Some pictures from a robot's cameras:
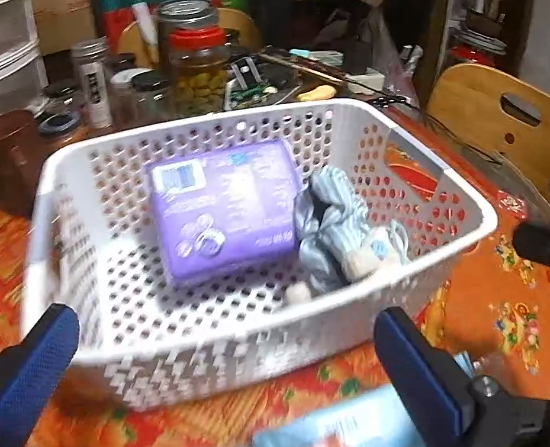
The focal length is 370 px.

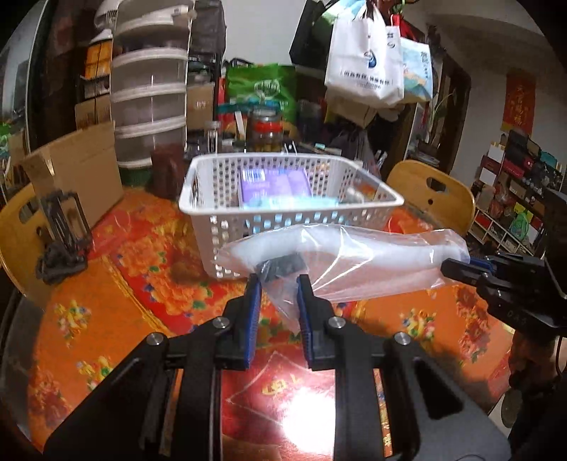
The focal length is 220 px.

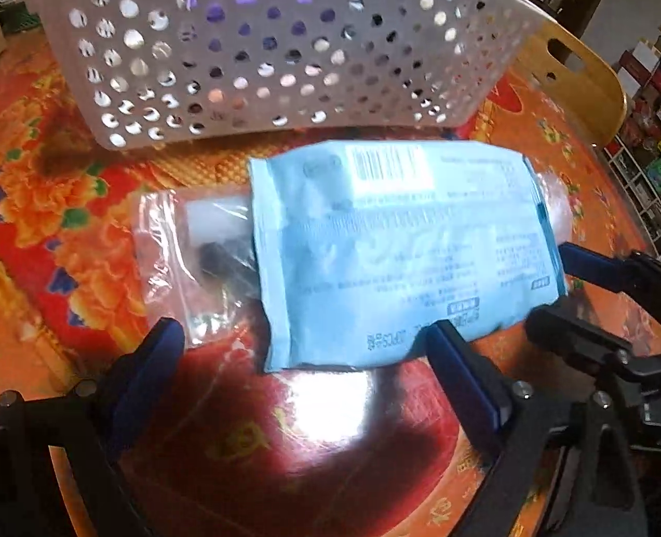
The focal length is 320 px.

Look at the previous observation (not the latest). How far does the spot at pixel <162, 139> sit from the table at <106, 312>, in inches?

About 18 inches.

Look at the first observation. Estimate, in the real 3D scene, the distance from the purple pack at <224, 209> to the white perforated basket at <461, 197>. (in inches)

I'd say 7 inches.

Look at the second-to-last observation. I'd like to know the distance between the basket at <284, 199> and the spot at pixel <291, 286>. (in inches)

Best guess: 8 inches.

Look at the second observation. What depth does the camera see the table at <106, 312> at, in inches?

It's about 8 inches away.

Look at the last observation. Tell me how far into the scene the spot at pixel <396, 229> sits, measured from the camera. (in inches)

Its depth is about 5 inches.

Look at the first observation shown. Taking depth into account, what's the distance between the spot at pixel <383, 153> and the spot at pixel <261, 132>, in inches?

Close to 5 inches.

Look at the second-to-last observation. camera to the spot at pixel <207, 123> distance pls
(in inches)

Estimated at 22 inches.

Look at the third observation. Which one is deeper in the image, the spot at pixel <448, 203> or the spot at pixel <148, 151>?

The spot at pixel <148, 151> is the farther one.

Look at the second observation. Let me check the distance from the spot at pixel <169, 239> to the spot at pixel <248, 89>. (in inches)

Somewhere around 37 inches.

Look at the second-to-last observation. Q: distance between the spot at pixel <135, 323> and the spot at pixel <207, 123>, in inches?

Roughly 22 inches.

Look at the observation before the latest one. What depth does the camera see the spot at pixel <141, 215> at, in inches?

It's roughly 16 inches from the lens.

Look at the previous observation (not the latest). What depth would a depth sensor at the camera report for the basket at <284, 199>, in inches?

13 inches or so.

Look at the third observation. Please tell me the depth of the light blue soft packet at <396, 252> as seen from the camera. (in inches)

Close to 5 inches.

